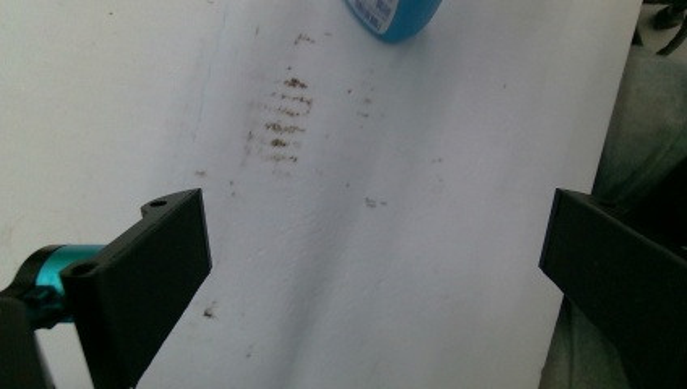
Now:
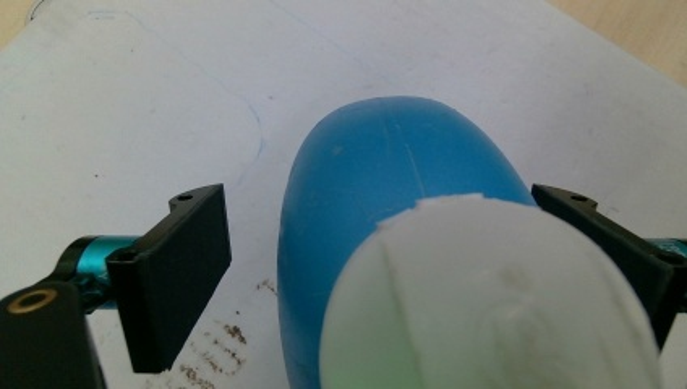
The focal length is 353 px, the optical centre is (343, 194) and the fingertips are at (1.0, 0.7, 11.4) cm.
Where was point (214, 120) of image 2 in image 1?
out of view
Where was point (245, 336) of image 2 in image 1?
[304, 82]
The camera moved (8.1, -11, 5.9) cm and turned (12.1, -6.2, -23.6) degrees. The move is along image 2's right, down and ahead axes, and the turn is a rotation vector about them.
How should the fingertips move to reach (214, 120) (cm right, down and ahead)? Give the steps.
In image 1: out of view, so can't triangulate
Estimated depth: about 24.1 cm
Right of the camera = (x - centre x) * depth / focal length = (214 - 343) * 24.1 / 353 = -8.8 cm
Down from the camera = (y - centre y) * depth / focal length = (120 - 194) * 24.1 / 353 = -5.1 cm
Offset = (right, down, depth) - fingertips = (-8.8, -5.1, 24.1) - (1.0, 0.7, 11.4) = (-9.8, -5.8, 12.7) cm
Would closing now pinch that exact spot? no
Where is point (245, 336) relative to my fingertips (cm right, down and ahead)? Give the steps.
In image 1: (304, 82)
Lens distortion: small
With the camera's turn undone = (304, 82) rotated by (-12.1, 6.2, 23.6) degrees = (373, 160)
Disparity in y = 160 - 336 = -176 px
Pixels from centre = 160 - 194 = -34 px
Depth = (focal length * move down - pixels from centre * move ahead) / disparity = (353 * (-11) - (-34) * 5.9) / (-176) = (-3883 - (-200.6)) / (-176) = -3682.4 / (-176) = 20.9 cm
Right of the camera = (x - centre x) * depth / focal length = (245 - 343) * 20.9 / 353 = -5.8 cm
Down from the camera = (y - centre y) * depth / focal length = (336 - 194) * 20.9 / 353 = 8.4 cm
Offset = (right, down, depth) - fingertips = (-5.8, 8.4, 20.9) - (1.0, 0.7, 11.4) = (-6.8, 7.7, 9.5) cm
Would closing now pinch that exact spot? no
